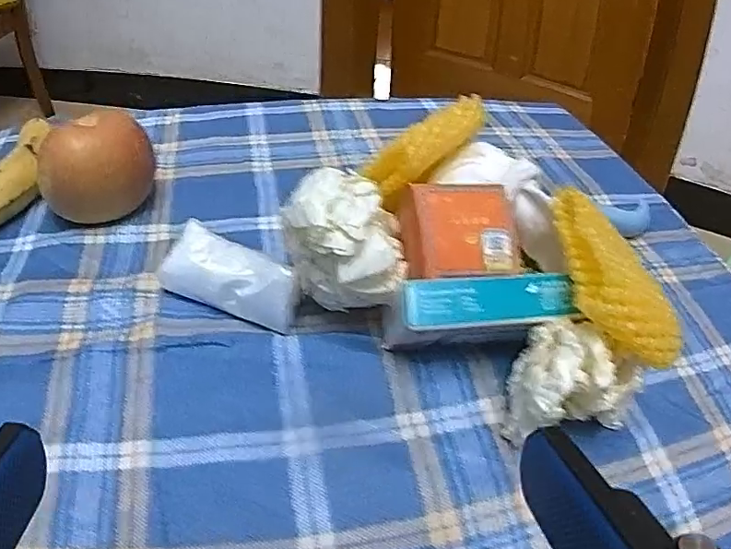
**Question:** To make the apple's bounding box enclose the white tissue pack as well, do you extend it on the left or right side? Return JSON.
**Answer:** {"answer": "right"}

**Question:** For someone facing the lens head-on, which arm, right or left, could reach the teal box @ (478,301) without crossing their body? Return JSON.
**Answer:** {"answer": "left"}

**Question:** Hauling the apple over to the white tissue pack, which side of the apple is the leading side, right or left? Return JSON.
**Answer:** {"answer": "right"}

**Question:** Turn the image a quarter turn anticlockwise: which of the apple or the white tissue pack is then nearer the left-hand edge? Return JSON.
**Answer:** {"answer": "the apple"}

